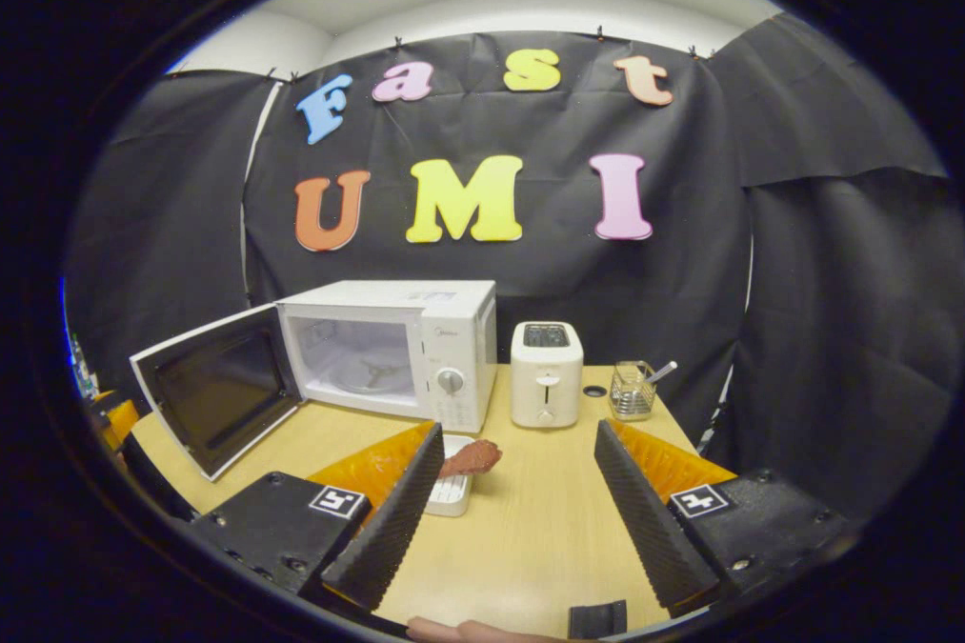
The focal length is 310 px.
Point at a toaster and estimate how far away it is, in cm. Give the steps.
Position in the image: (546, 346)
Opposite edges: (511, 374), (580, 374)
Span in the image = 580 - 511 = 69 px
True span ≈ 12.0 cm
Distance = focal length × true span / span in the image = 310 × 12.0 / 69 = 53.9 cm
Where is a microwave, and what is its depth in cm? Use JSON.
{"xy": [376, 346], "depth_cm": 80.5}
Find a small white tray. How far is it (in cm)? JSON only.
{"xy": [449, 496], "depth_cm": 30.3}
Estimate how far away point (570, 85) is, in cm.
74.8
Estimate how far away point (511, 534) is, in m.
0.272
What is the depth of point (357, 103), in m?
0.738
